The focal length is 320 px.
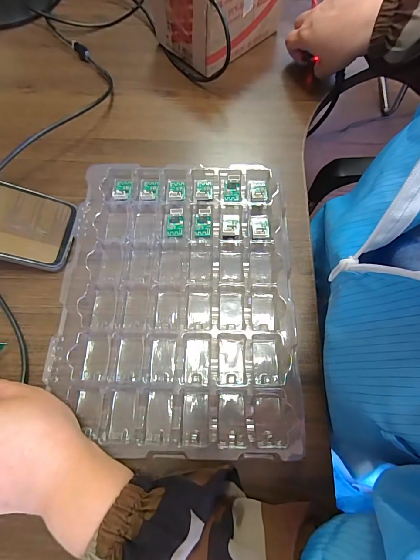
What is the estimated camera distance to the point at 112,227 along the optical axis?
13.12 inches

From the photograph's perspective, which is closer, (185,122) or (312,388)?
(312,388)

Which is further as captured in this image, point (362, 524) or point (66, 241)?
point (66, 241)

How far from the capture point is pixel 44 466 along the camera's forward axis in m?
0.199

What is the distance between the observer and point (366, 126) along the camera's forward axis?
1.331 m

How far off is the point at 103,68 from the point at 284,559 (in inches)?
21.23

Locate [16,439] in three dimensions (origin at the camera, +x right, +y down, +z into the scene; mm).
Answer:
(-122, 101, 200)

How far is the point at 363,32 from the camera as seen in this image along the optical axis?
0.320 metres

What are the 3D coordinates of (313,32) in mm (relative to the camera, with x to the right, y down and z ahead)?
(117, -282, 360)

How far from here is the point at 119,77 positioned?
42.3 centimetres

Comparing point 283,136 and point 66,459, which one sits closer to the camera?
point 66,459

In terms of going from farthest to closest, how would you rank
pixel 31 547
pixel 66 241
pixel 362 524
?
pixel 66 241 > pixel 31 547 > pixel 362 524

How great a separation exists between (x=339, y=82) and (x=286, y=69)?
0.071 m

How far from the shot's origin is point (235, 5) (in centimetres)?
36.9

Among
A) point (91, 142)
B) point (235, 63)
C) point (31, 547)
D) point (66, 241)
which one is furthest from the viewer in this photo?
point (235, 63)

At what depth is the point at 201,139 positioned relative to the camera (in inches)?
15.05

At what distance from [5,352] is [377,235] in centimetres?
31.7

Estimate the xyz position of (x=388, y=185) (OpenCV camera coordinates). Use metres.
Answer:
(0.134, -0.071, 0.238)

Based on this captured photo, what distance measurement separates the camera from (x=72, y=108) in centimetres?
40.4

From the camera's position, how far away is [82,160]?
370 mm

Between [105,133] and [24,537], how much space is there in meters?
0.399

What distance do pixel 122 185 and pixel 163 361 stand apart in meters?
0.195

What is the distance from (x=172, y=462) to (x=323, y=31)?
1.495 feet
